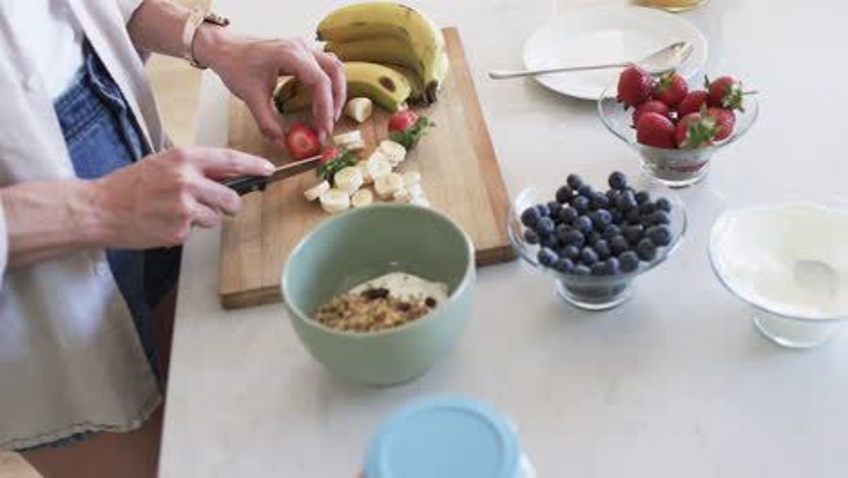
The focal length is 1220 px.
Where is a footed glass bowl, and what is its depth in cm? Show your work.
Pixel: (593, 283)
Opposite edges: (517, 252), (678, 247)
Size in the image = √((678 - 517)² + (252 - 247)²) = 161 px
Actual size ≈ 12.0 cm
Distance = focal length × actual size / size in the image = 1220 × 12.0 / 161 = 90.9 cm
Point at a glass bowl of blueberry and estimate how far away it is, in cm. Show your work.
Pixel: (597, 236)
Opposite edges: (511, 241), (685, 229)
Size in the image = √((685 - 511)² + (241 - 229)²) = 174 px
Actual size ≈ 12.8 cm
Distance = focal length × actual size / size in the image = 1220 × 12.8 / 174 = 89.7 cm
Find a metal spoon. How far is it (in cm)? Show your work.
Pixel: (647, 64)
Opposite edges: (490, 76), (691, 53)
Size in the image = √((691 - 490)² + (76 - 53)²) = 202 px
Actual size ≈ 18.6 cm
Distance = focal length × actual size / size in the image = 1220 × 18.6 / 202 = 112.3 cm
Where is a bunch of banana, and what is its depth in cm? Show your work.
Pixel: (357, 86)
Opposite edges: (274, 95), (408, 82)
Size in the image = √((408 - 274)² + (95 - 82)²) = 135 px
Actual size ≈ 12.4 cm
Distance = focal length × actual size / size in the image = 1220 × 12.4 / 135 = 112.1 cm
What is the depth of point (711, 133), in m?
0.950
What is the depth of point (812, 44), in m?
1.138
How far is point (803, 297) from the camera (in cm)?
86.1
